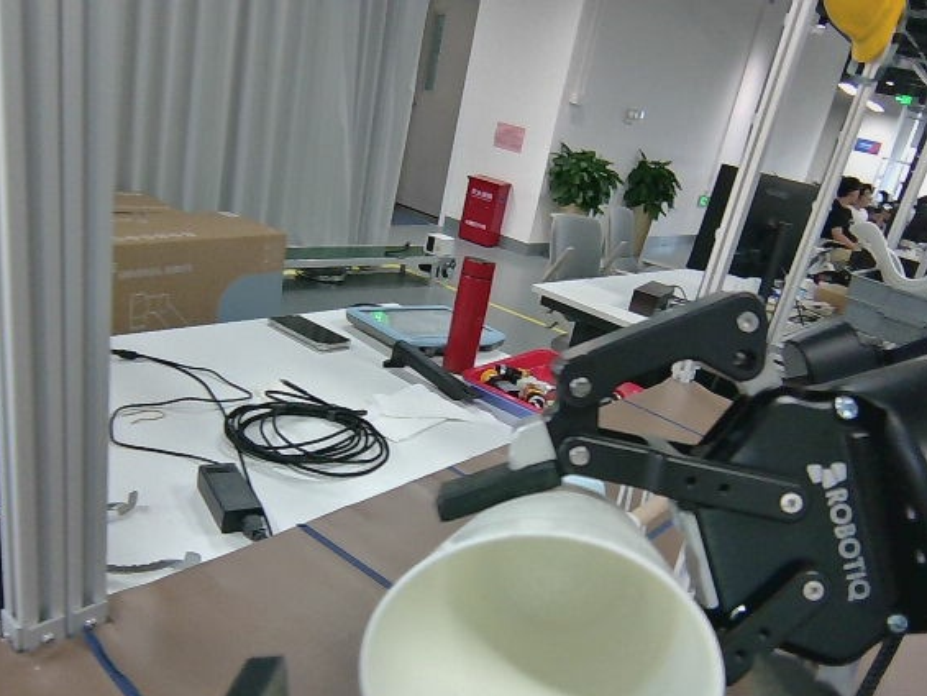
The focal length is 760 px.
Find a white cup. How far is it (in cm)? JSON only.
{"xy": [542, 655], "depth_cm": 21.3}
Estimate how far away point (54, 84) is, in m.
0.41
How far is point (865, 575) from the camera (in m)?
0.21
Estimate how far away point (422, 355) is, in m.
1.42
